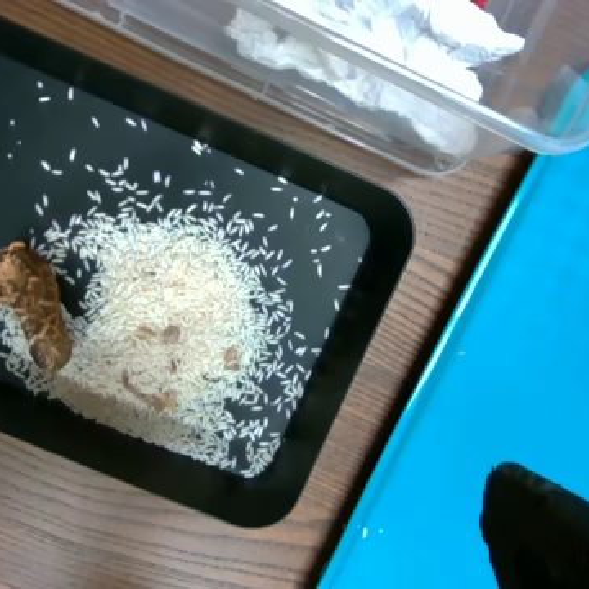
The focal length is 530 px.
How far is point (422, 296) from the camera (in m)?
0.30
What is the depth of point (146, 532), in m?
0.31
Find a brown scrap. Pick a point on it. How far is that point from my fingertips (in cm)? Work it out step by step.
Where the fingertips would meet: at (226, 483), depth ≈ 9.5 cm
Brown scrap: at (18, 272), depth ≈ 27.0 cm
Forward = object depth − fingertip depth = 27.0 − 9.5 = 17.5 cm
Right of the fingertips ≈ -10.7 cm
Down from the fingertips ≈ -4.6 cm
Distance = √(forward² + right² + down²) = √(17.5² + (-10.7)² + (-4.6)²) = 21.0 cm
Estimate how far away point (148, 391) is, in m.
0.30
